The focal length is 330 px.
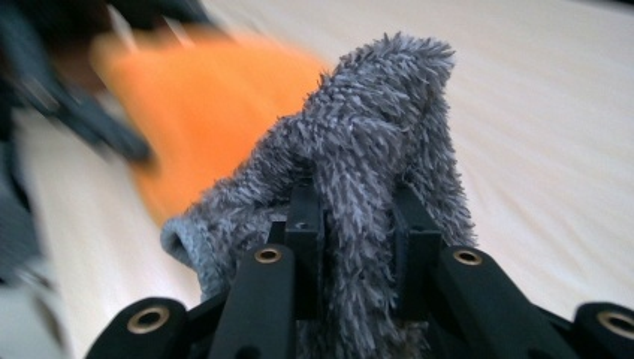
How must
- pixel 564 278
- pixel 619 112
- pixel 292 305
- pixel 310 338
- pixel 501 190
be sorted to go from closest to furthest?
1. pixel 292 305
2. pixel 310 338
3. pixel 564 278
4. pixel 501 190
5. pixel 619 112

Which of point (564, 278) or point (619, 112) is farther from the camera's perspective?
point (619, 112)

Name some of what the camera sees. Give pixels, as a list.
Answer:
- orange plush [217, 90]

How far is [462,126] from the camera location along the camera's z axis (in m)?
0.258

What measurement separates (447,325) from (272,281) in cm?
3.4

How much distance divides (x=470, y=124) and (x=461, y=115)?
12mm

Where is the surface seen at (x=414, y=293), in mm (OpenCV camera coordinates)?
(22, 26, 73)

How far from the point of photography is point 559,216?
0.200 m

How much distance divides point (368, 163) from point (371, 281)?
29 millimetres

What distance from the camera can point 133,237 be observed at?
8.16 inches

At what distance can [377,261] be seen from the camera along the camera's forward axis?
0.077m

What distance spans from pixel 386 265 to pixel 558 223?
0.177 m

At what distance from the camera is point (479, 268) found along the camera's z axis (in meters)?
0.064

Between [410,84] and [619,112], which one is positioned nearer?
[410,84]

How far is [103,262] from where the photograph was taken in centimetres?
19.7

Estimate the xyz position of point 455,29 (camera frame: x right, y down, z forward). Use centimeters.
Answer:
(15.7, -17.0, 36.5)

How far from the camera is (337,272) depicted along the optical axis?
0.255 ft

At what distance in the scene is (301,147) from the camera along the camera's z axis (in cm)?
8.9
